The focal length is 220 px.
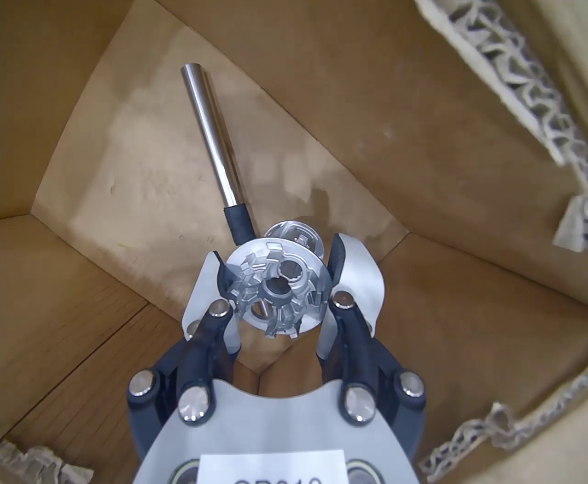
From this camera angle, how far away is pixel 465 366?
103 millimetres

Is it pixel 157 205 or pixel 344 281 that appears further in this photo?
pixel 157 205

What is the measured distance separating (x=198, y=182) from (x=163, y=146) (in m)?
0.04

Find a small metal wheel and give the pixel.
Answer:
(275, 293)

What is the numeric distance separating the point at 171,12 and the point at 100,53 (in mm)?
64

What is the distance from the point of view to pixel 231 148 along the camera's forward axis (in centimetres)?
18.2

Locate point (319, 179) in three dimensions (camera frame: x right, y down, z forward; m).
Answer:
(0.021, -0.052, 0.190)

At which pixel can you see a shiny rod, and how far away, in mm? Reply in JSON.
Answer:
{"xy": [215, 133], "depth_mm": 167}

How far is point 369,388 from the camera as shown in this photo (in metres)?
0.06

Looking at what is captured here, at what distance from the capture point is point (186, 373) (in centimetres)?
6.3

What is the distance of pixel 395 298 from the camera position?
0.17 m

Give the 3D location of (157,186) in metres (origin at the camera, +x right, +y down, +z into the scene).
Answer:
(-0.119, -0.047, 0.190)

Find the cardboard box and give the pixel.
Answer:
(413,114)

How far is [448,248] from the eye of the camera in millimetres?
156

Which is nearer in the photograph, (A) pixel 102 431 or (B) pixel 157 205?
(A) pixel 102 431

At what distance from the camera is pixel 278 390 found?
0.675 feet

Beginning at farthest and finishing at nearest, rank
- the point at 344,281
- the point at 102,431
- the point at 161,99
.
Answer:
the point at 161,99 → the point at 102,431 → the point at 344,281

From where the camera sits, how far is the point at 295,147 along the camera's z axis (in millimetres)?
183

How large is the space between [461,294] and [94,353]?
25.2cm
